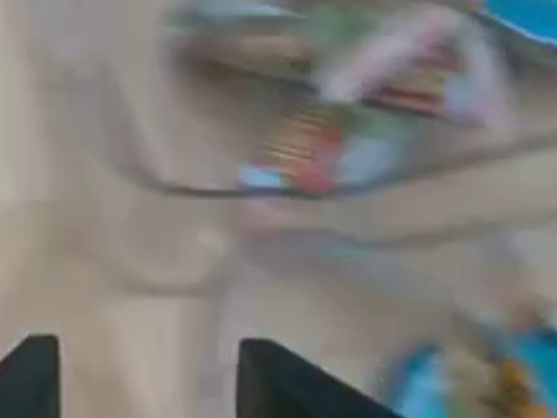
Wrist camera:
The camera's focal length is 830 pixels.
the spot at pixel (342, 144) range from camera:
32 cm.
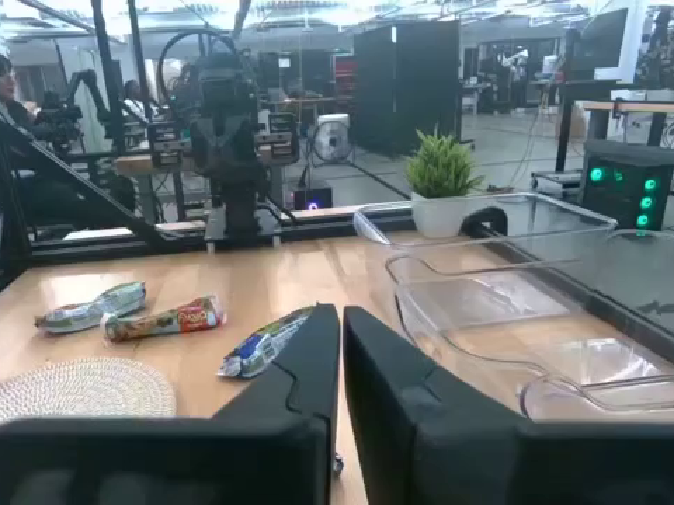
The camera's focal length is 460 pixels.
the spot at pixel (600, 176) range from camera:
339 cm.
